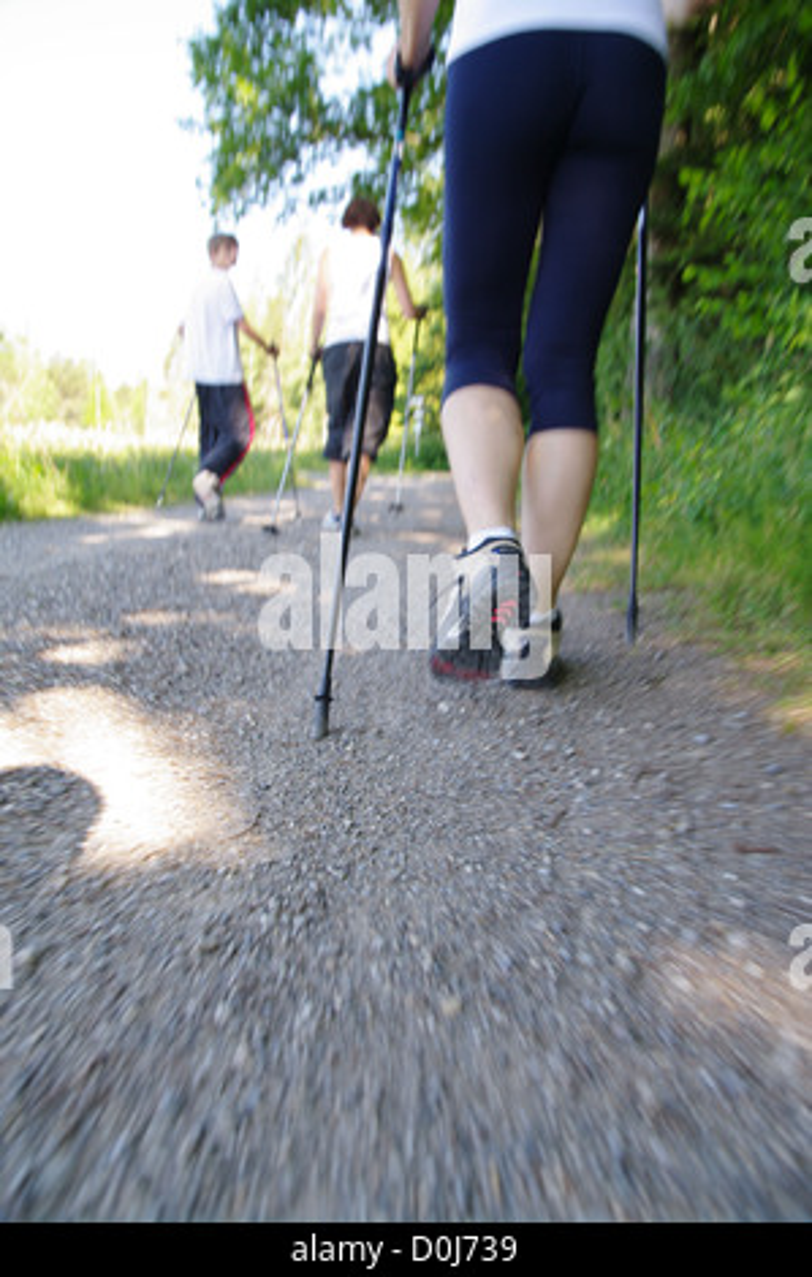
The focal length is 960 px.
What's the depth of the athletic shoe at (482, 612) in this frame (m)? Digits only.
1.651
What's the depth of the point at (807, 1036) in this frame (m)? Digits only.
0.953
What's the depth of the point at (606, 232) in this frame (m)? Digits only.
1.684
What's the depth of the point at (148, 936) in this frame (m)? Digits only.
1.085
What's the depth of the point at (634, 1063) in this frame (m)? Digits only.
0.934
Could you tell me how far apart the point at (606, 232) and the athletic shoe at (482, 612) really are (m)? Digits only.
0.707
